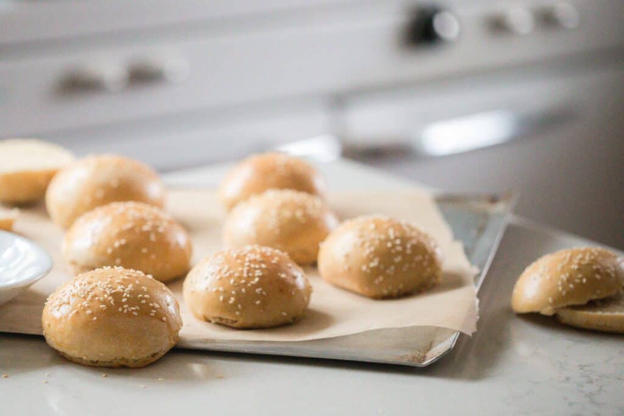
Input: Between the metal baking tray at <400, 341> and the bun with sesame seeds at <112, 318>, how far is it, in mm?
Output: 211 mm
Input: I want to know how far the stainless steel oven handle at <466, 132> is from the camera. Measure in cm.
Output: 172.3 cm
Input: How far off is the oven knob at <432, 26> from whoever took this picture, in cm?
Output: 166.6 cm
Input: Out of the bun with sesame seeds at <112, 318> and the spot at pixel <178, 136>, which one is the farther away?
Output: The spot at pixel <178, 136>
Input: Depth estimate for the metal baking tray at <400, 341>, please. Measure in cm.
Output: 90.7 cm
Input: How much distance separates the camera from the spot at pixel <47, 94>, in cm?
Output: 146.4 cm
